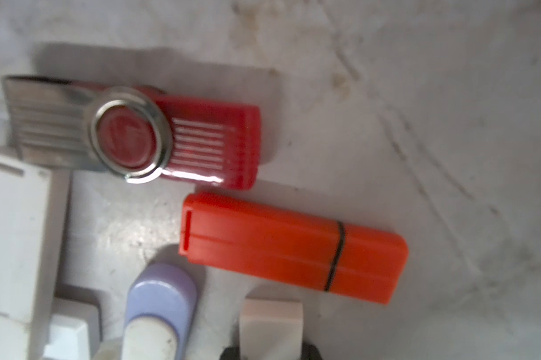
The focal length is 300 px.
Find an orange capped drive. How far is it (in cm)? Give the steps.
Location: (292, 246)
Opposite edges: (181, 223), (401, 272)
Span in the image = sqrt((401 - 181)^2 + (272 - 223)^2) = 225 px
True span ≈ 5.5 cm
Distance = focal length * true span / span in the image = 300 * 5.5 / 225 = 7.3 cm
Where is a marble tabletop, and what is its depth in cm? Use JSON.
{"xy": [496, 158], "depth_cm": 6.9}
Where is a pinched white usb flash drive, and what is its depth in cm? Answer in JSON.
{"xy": [270, 327], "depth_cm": 8.4}
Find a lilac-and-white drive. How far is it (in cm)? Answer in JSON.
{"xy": [156, 334], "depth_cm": 8.3}
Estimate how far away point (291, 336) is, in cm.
8.5
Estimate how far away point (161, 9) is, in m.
0.063
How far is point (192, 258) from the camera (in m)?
0.075
